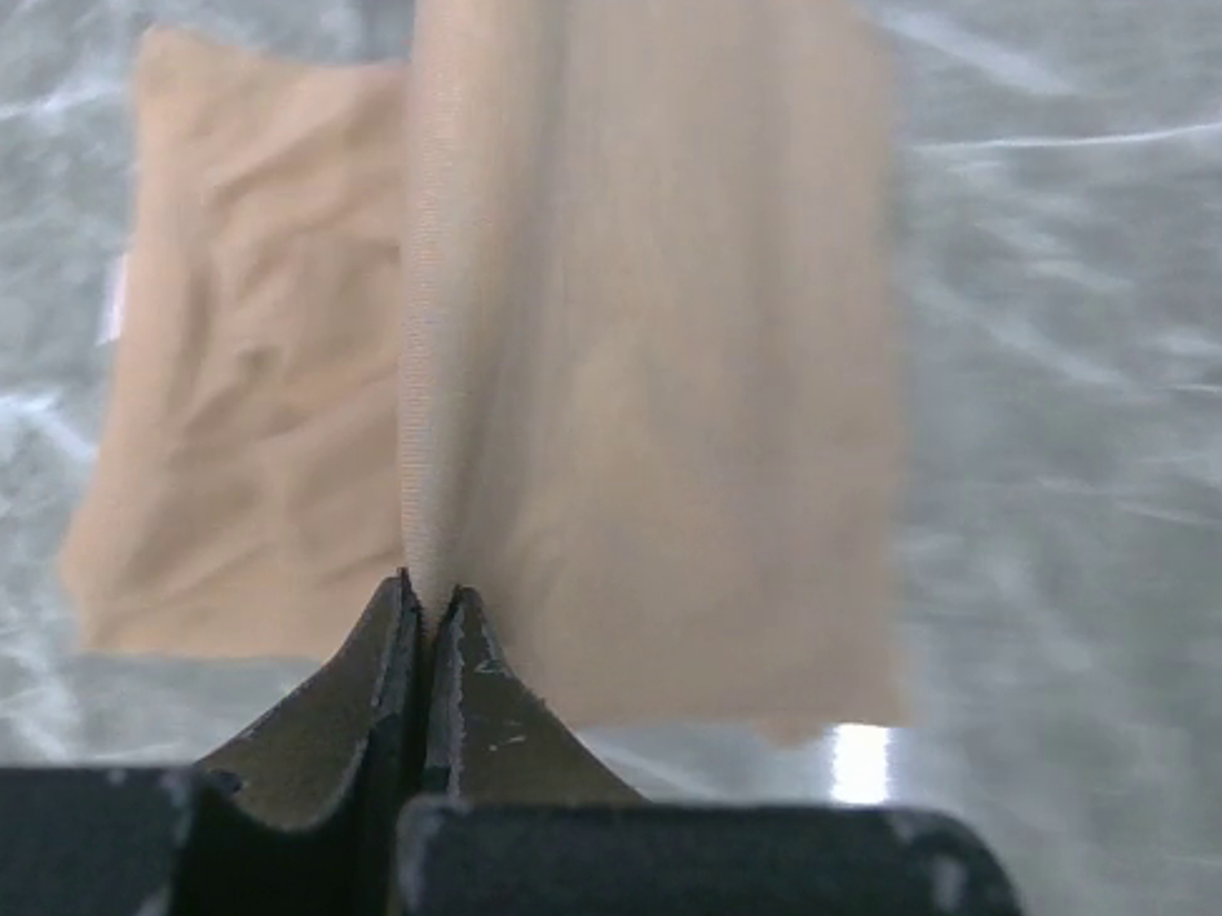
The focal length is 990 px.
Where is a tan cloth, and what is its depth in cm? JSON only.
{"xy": [651, 430], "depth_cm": 30.2}
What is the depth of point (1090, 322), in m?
0.308
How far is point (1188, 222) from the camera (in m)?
0.308
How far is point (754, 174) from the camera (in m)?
0.315
